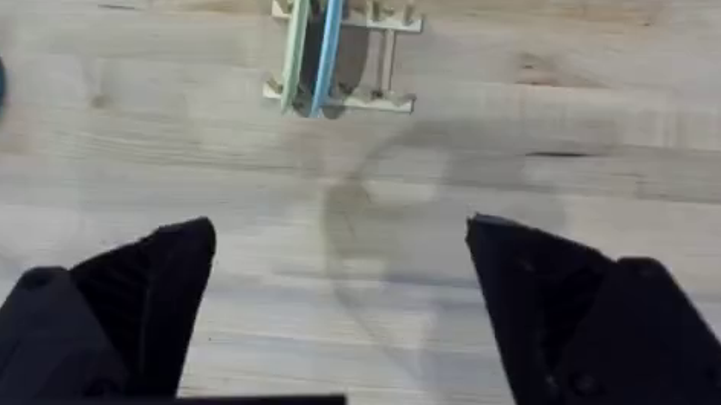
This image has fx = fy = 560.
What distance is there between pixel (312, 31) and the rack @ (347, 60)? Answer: 0.081 m
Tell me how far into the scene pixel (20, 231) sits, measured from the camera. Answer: 0.493 m
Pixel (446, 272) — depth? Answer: 0.494 m
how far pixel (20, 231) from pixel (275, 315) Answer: 0.243 m
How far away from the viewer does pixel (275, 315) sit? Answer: 0.497 m
